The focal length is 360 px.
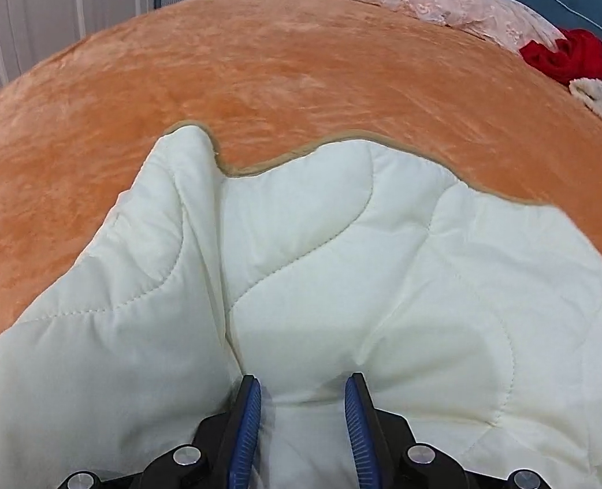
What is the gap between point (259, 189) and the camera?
141 mm

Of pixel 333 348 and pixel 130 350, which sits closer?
pixel 130 350

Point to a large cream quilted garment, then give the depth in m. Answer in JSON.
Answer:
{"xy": [358, 271], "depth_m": 0.127}

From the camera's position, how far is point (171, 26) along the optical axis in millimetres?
500

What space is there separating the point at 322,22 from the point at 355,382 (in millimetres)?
695

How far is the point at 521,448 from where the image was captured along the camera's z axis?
9.2cm

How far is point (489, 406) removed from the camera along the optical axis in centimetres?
10.2

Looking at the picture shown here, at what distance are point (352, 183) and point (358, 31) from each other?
23.49 inches

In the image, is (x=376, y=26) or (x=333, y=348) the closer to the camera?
(x=333, y=348)

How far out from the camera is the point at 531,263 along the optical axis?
0.14m

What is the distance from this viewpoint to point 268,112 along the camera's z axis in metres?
0.29

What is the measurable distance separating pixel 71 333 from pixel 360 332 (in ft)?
0.30

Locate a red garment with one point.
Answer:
[569,51]

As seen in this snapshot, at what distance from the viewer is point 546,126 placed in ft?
1.42

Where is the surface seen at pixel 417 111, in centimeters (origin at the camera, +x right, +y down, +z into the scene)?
(12.0, -14.3, 34.3)

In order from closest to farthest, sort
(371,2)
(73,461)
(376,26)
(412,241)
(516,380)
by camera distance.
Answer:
(73,461) → (516,380) → (412,241) → (376,26) → (371,2)

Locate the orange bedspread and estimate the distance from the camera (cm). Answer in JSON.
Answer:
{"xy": [242, 85], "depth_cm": 32.6}

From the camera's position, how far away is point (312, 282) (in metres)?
0.12

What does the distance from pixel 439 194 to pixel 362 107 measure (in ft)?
0.65

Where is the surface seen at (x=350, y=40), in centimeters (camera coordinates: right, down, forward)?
(8.1, -34.5, 52.3)
